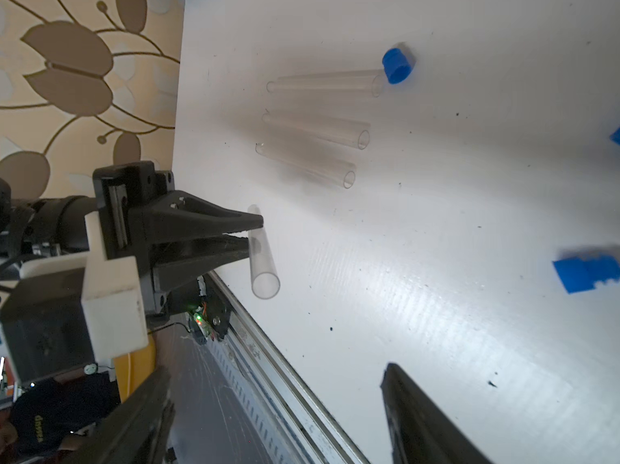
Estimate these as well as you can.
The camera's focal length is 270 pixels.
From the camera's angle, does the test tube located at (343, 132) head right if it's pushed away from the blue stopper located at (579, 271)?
no
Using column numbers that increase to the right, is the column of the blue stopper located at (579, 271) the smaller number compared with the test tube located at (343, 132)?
no
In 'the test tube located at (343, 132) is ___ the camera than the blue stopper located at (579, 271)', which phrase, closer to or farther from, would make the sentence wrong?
closer to
